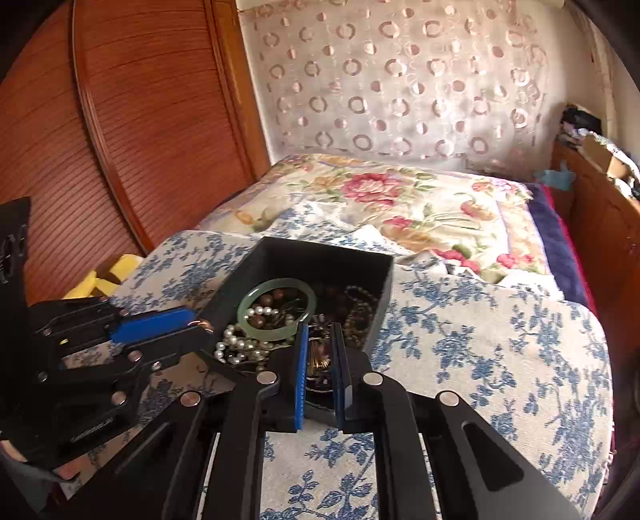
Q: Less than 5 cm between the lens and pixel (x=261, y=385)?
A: No
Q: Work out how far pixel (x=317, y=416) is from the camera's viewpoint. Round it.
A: That's 14 cm.
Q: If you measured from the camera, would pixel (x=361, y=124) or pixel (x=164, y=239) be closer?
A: Pixel (x=164, y=239), I think.
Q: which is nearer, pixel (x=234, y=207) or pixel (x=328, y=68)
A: That's pixel (x=234, y=207).
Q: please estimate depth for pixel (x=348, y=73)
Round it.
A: Looks like 141 cm.
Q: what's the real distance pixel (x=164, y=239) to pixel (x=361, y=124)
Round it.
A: Close to 164 cm.
